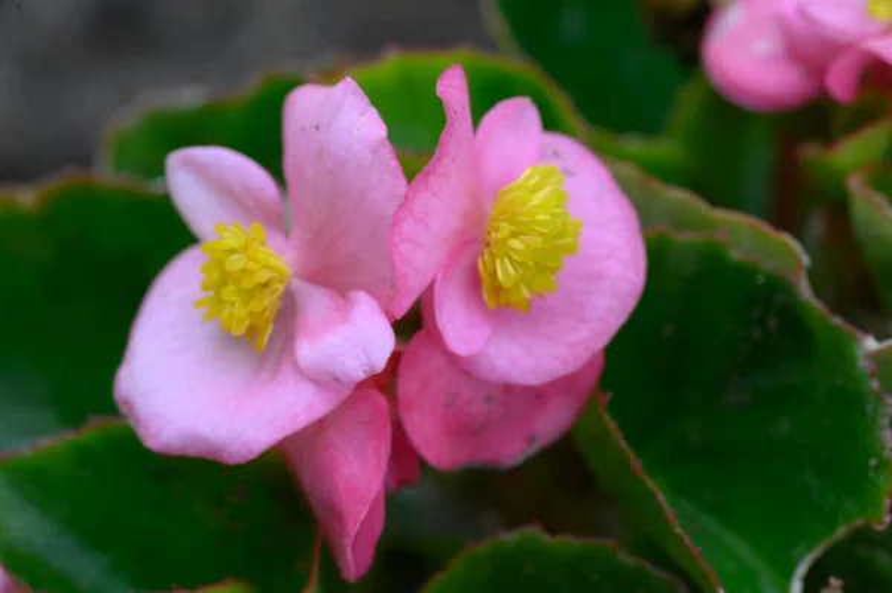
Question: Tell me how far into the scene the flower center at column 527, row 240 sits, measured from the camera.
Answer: Around 13.1 centimeters.

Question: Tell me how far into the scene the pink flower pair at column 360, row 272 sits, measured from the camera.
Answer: Around 13.1 centimeters.

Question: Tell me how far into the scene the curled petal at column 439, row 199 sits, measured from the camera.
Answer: Around 12.6 centimeters.

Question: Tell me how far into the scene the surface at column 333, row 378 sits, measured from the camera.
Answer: Around 12.6 centimeters.

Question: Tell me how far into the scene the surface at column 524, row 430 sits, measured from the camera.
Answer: Around 13.6 centimeters.

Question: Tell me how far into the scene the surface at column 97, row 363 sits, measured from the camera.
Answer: Around 17.3 centimeters.

